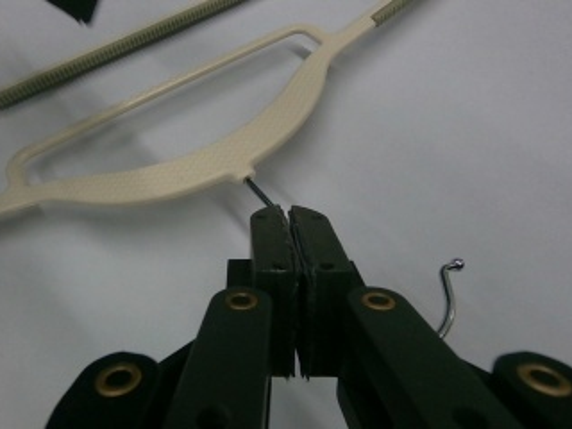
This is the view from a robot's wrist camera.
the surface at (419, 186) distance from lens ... 160 mm.
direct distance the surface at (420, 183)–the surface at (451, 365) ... 113 mm.
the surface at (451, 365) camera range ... 57 mm.
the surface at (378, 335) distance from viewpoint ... 63 mm.
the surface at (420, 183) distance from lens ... 160 mm.
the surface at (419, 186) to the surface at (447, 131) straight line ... 33 mm.
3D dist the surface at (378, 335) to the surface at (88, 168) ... 146 mm.
